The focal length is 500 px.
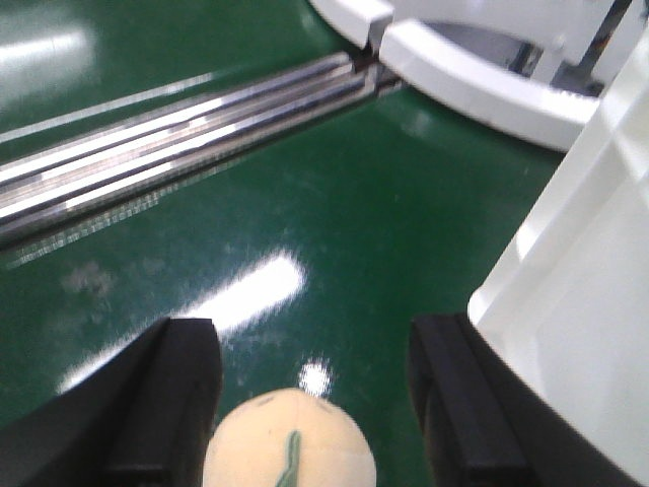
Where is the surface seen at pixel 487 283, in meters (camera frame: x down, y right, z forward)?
(0.039, 0.110, 0.315)

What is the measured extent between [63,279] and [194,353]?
0.280m

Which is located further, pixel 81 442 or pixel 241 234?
pixel 241 234

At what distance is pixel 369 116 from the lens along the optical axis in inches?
18.44

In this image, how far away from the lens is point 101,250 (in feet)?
1.157

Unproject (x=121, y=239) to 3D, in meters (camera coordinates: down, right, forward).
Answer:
(0.014, -0.136, 0.360)

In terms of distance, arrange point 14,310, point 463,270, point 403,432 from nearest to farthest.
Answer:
point 403,432 → point 14,310 → point 463,270

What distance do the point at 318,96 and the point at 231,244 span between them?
19.3 centimetres

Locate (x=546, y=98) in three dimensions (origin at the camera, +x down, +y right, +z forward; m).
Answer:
(-0.106, 0.203, 0.437)

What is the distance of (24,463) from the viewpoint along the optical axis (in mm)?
60

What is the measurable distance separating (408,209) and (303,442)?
0.736 feet

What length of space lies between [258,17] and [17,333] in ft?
1.338

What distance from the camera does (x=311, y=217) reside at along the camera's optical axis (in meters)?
0.384

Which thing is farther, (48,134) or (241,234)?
(48,134)

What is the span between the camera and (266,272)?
1.145 feet

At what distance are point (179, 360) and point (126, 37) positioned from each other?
50.7 cm

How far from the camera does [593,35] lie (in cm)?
85.6

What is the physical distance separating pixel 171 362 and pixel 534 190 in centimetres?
39.1

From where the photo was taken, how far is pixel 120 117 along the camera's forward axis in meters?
0.443

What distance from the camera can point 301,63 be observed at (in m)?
0.515

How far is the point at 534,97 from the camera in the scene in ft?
1.429

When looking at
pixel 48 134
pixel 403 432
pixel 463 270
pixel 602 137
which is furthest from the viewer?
pixel 48 134
